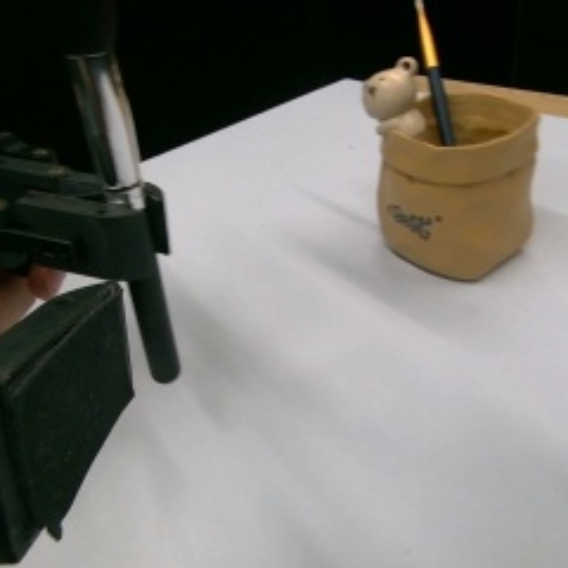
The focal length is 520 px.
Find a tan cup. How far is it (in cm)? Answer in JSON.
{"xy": [455, 207], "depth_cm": 24.7}
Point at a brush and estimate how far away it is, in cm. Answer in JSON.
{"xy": [441, 105], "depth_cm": 27.5}
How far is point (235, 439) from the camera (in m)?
0.21
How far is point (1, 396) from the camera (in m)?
0.06
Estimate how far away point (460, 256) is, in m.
0.26
